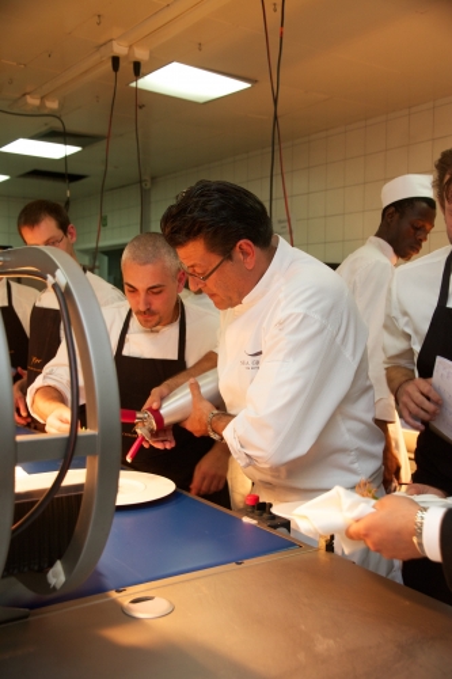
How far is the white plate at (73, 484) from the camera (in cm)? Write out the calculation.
Edges: (14, 484), (174, 490)
Actual size ≈ 36.9 cm
Size in the image = sqrt((174 - 14)^2 + (490 - 484)^2) = 160 px
Focal length ≈ 680 px
Distance from the camera = focal length * actual size / size in the image = 680 * 36.9 / 160 = 156.8 cm
